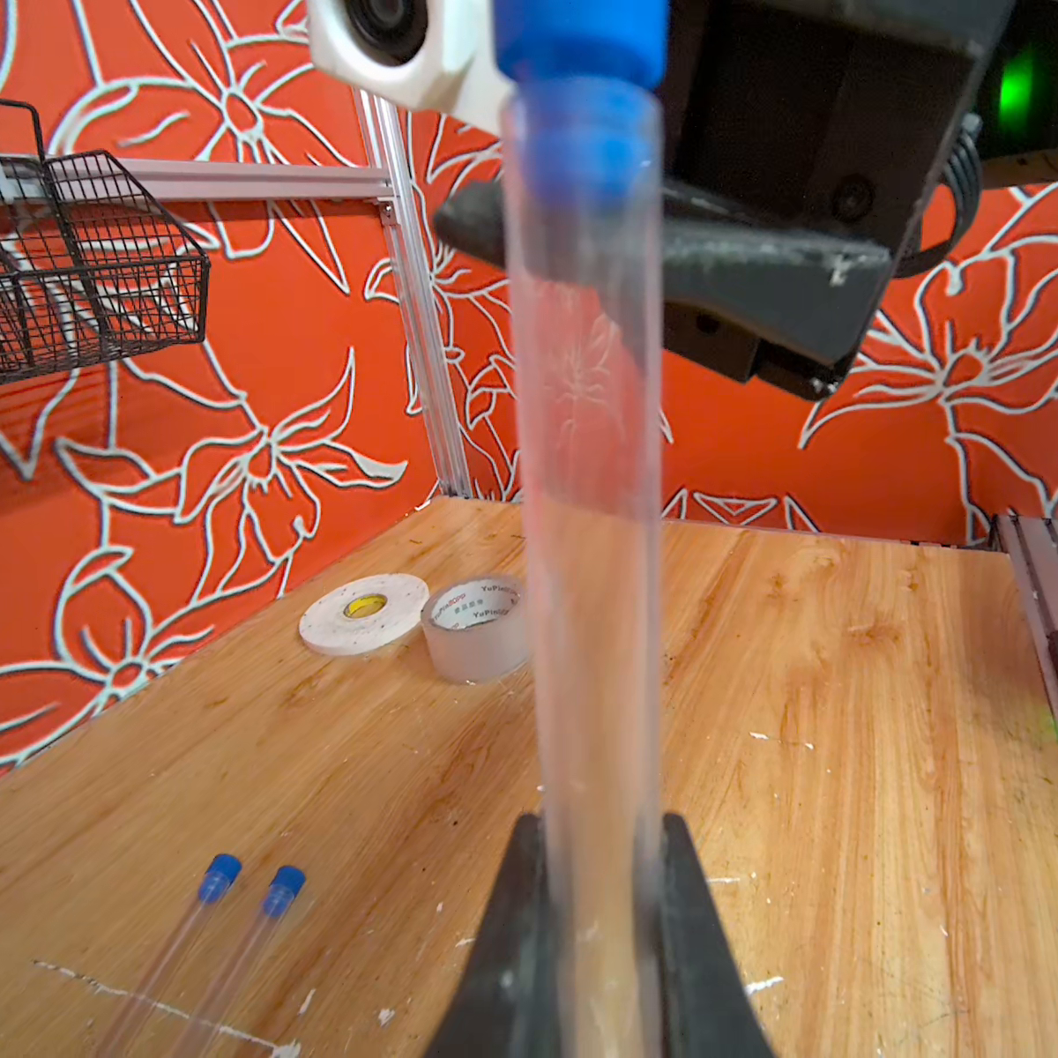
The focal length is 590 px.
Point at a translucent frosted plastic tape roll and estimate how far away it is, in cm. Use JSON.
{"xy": [473, 614], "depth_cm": 52.7}
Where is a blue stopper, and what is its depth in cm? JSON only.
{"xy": [226, 868], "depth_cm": 35.0}
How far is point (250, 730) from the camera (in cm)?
46.6
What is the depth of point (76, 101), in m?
0.480
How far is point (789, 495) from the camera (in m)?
0.728
